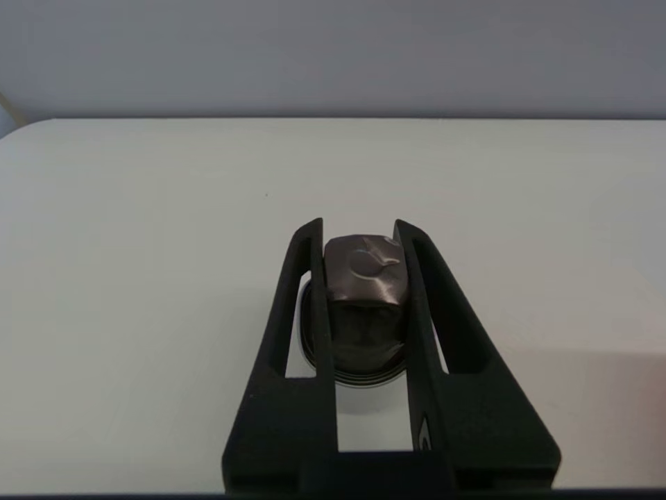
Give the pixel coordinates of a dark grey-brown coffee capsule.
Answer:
(365, 278)

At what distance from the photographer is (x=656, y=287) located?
15.0cm

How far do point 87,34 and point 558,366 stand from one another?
0.714 ft

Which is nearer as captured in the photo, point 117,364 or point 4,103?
point 117,364

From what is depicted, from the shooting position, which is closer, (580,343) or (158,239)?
(580,343)

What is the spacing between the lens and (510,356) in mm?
141

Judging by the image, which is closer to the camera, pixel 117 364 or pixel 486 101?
pixel 117 364

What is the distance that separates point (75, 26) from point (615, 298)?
0.230 meters

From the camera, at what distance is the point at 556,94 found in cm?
18.9

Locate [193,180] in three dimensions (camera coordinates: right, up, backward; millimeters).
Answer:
(-62, 31, -199)

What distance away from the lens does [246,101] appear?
207 mm

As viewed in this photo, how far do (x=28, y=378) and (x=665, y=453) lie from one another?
0.198m

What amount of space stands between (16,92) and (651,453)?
287 millimetres

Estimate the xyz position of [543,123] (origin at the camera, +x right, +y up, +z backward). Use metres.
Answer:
(0.093, 0.056, -0.198)

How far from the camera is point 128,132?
219 mm

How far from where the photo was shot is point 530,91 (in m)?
0.189

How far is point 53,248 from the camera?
183 mm

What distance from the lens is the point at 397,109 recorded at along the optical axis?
20.4 cm
